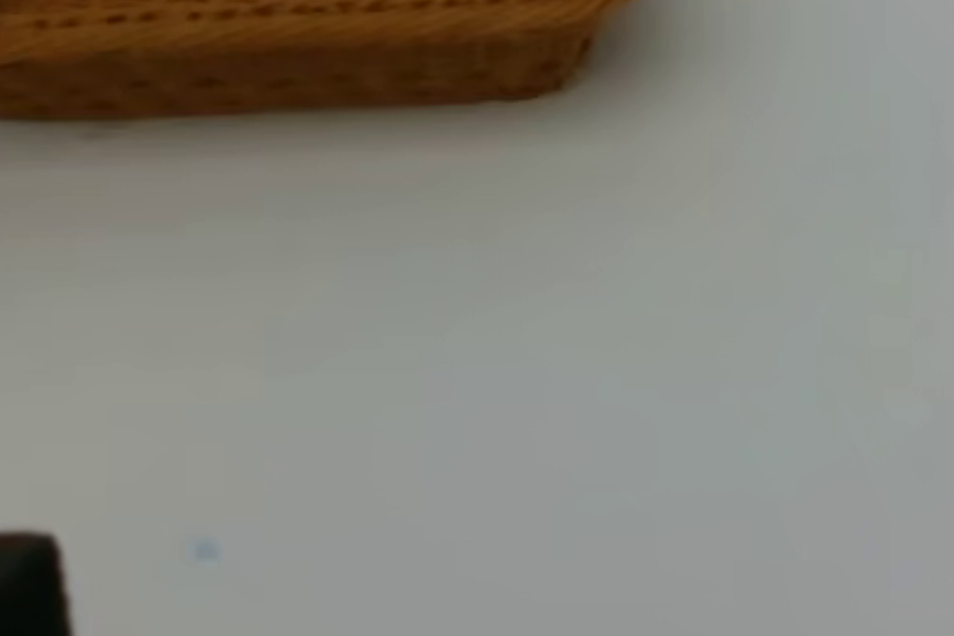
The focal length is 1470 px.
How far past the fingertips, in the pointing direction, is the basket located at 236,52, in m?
0.378

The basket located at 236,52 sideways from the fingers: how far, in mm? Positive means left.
115

